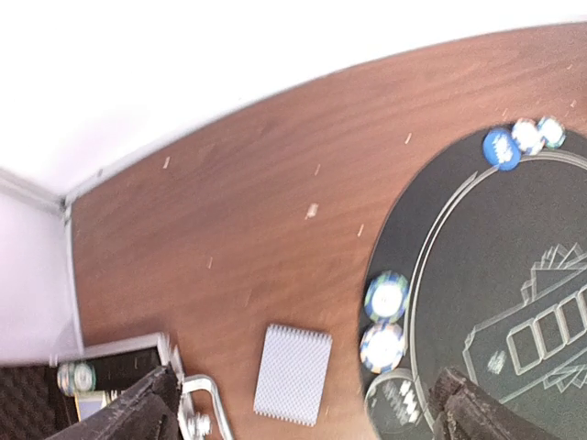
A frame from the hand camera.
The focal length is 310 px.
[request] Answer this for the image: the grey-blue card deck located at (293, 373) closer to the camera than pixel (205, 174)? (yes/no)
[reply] Yes
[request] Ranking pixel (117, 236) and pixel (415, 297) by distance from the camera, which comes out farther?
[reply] Pixel (117, 236)
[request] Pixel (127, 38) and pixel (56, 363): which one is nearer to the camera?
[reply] Pixel (127, 38)
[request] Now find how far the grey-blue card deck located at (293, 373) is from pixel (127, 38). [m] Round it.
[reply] 0.39 m
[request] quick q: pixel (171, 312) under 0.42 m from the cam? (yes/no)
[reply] Yes
